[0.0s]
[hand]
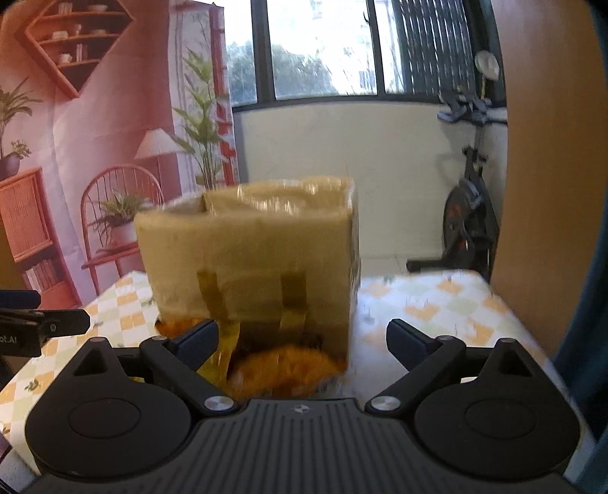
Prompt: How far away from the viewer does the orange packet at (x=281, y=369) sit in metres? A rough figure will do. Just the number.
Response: 0.3

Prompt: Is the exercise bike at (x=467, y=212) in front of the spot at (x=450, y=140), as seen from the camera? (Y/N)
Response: Y.

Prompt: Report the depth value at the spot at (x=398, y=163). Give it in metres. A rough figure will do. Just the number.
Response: 1.6

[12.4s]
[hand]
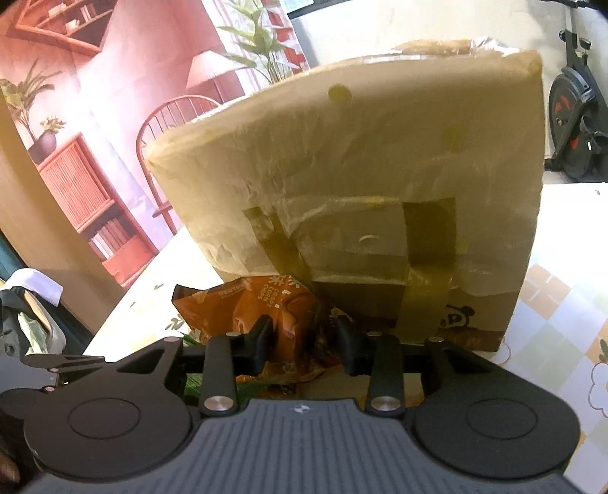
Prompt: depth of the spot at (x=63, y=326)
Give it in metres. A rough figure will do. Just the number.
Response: 0.9

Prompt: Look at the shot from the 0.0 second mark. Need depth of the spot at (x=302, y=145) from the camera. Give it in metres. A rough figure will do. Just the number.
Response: 1.6

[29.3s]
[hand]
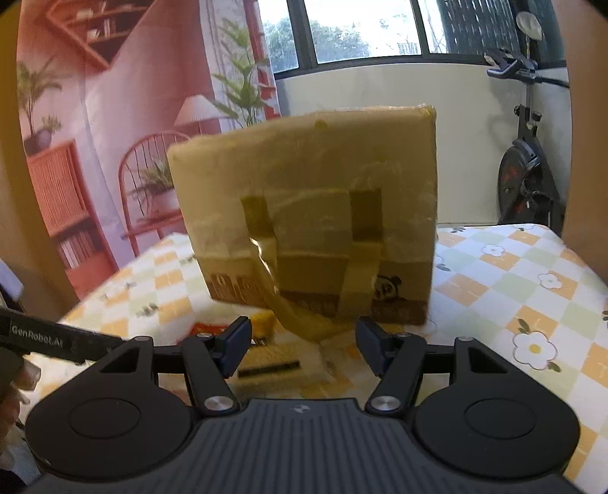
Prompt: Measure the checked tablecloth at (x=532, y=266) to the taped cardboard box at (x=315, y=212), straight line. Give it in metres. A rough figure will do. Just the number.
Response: 0.4

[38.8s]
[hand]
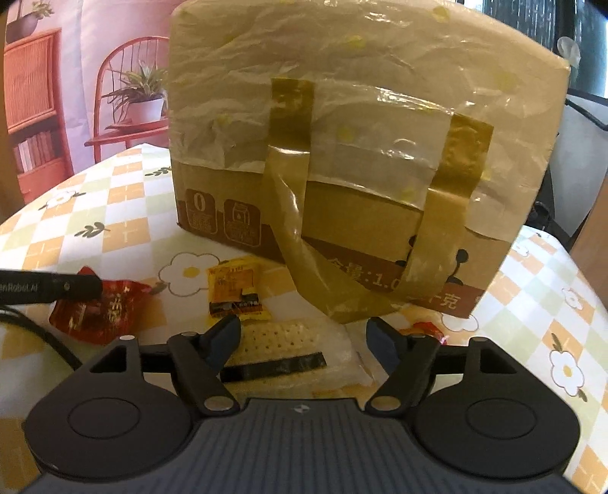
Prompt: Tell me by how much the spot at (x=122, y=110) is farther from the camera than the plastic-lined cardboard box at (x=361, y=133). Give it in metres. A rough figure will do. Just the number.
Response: 0.6

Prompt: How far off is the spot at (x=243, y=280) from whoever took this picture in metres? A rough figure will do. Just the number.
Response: 0.2

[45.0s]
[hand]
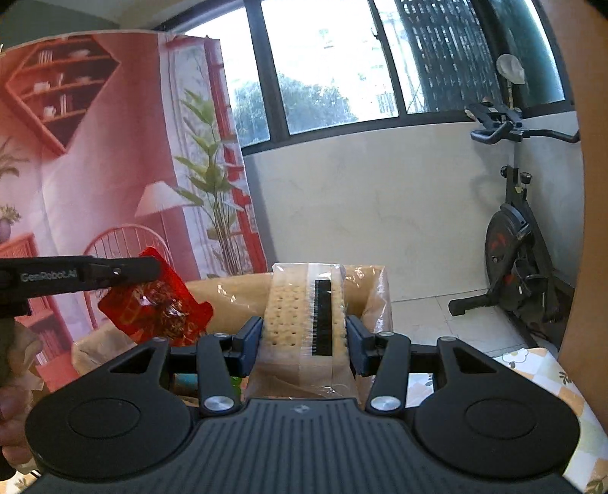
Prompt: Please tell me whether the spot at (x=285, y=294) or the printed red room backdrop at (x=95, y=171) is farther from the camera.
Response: printed red room backdrop at (x=95, y=171)

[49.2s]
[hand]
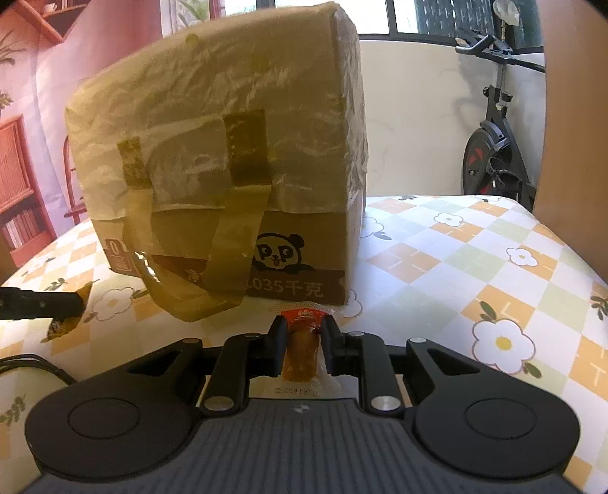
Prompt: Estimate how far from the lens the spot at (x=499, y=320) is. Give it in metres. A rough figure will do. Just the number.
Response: 0.2

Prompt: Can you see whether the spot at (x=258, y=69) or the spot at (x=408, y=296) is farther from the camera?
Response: spot at (x=408, y=296)

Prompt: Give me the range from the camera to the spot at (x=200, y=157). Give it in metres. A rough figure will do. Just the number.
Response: 0.2

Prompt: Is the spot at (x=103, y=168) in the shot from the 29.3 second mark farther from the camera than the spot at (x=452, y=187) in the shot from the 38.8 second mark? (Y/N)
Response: Y.

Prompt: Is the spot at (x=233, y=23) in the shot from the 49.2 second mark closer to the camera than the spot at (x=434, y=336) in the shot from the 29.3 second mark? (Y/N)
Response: Y.

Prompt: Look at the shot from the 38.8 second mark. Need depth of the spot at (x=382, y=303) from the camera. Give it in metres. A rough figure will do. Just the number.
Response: 0.2

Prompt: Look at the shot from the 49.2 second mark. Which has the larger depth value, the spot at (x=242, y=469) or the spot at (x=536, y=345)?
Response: spot at (x=536, y=345)

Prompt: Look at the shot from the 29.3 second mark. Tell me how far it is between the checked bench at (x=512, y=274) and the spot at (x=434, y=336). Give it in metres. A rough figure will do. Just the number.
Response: 0.2

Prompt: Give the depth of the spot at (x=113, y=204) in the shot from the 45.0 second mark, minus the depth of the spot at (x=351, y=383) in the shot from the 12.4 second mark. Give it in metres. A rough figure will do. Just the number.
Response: 0.7

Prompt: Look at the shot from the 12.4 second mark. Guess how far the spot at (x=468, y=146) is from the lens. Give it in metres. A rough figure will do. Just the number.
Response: 0.1

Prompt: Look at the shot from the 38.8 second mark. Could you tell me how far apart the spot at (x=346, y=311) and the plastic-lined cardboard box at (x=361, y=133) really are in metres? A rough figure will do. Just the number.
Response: 0.1

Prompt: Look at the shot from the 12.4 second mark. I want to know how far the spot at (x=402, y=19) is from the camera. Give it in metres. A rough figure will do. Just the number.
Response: 1.0

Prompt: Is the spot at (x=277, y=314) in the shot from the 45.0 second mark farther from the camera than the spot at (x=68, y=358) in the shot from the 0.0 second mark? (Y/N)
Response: N.

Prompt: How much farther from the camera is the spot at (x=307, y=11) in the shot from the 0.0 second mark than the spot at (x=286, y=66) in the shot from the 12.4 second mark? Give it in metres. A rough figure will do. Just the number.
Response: 0.3

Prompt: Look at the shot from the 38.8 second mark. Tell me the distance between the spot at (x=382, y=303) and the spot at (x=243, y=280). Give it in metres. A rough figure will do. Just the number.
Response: 0.1

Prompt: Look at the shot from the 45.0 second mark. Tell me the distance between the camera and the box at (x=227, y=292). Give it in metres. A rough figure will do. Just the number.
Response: 0.4

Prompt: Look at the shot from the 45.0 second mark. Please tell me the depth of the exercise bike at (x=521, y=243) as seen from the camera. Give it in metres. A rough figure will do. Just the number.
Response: 0.9

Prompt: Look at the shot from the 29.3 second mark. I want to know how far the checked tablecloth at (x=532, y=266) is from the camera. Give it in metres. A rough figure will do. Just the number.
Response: 0.3

